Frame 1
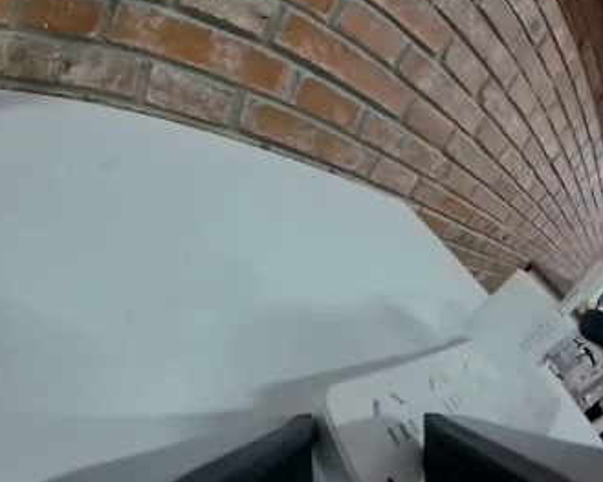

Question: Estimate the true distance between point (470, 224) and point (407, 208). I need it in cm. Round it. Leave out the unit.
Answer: 30

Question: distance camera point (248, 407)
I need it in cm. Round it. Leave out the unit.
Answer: 12

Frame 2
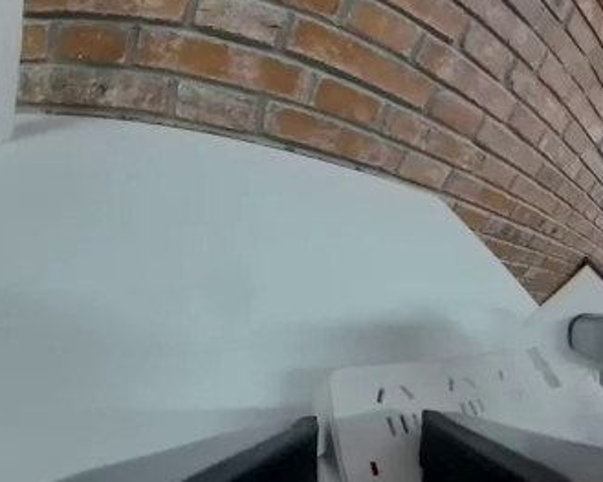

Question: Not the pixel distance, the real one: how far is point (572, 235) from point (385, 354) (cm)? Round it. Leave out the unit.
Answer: 103

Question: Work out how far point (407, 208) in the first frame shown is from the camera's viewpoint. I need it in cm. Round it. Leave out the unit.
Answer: 53

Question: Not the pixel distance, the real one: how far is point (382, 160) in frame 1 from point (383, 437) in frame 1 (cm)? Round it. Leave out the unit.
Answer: 47

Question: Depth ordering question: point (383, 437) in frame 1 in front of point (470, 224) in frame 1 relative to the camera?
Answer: yes

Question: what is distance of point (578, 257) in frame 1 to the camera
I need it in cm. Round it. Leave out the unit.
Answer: 127

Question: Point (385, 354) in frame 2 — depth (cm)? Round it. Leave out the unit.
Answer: 17

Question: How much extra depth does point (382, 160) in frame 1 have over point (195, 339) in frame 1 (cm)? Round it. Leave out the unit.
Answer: 35

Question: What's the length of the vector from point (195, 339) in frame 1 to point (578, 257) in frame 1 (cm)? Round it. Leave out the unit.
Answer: 218

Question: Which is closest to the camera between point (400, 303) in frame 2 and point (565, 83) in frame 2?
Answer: point (400, 303) in frame 2

